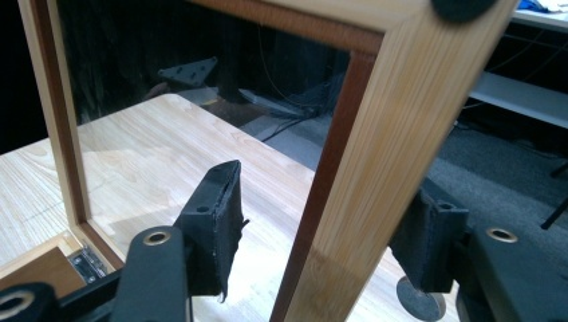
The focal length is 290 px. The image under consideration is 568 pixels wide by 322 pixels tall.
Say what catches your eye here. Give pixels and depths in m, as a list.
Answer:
- brass hinge [83, 262]: 0.230 m

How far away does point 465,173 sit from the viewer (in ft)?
4.910

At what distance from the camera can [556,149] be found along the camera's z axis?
5.493 feet

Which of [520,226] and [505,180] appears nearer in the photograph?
[520,226]

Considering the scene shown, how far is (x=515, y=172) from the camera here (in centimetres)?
153.2

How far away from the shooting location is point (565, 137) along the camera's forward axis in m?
1.639

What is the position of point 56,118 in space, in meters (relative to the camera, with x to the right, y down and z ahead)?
(-0.150, -0.028, 0.191)

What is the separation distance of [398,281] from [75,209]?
31.9 cm

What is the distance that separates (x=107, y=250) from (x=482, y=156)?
1.879 meters

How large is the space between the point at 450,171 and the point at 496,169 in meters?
0.270

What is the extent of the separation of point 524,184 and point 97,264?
6.042ft

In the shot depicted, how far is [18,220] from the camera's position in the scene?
1.108ft

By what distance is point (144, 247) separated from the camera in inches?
2.46

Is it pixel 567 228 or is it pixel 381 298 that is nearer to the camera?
pixel 381 298

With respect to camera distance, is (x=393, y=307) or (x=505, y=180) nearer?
(x=393, y=307)

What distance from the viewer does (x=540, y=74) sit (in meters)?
1.501

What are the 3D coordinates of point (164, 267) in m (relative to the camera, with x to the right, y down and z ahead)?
(-0.023, 0.021, 0.057)

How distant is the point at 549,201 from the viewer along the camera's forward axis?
1380 millimetres
